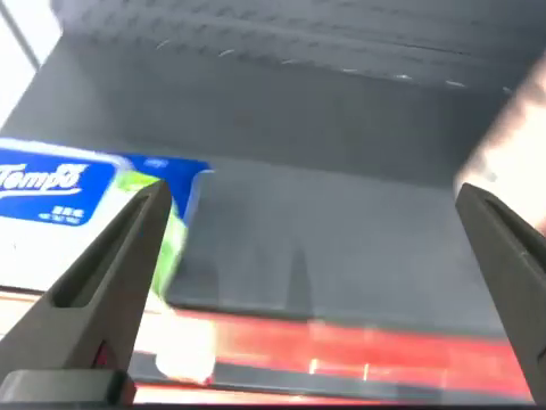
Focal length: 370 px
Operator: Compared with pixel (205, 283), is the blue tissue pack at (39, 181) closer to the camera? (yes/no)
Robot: Yes
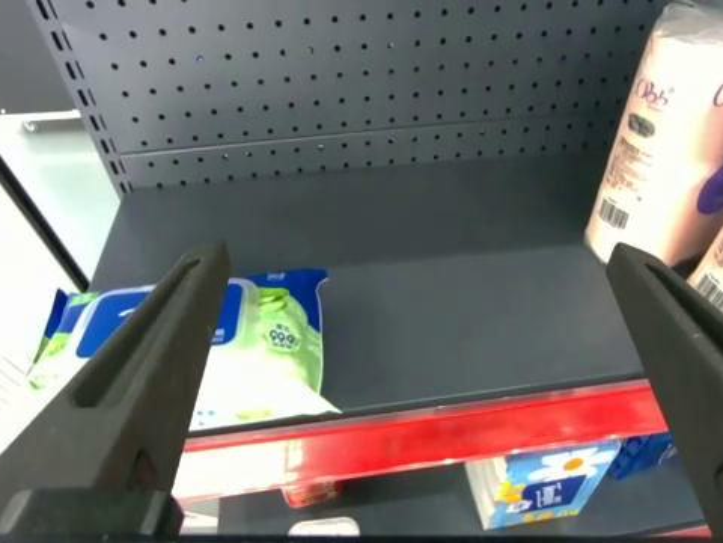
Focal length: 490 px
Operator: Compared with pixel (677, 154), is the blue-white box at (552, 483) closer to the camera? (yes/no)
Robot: No
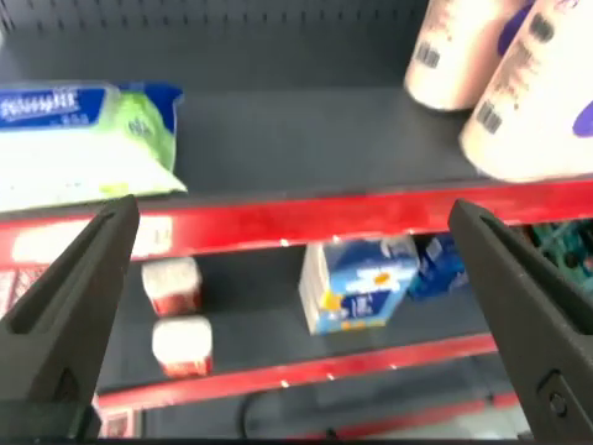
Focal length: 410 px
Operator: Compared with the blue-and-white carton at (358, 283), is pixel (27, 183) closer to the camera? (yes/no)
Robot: Yes
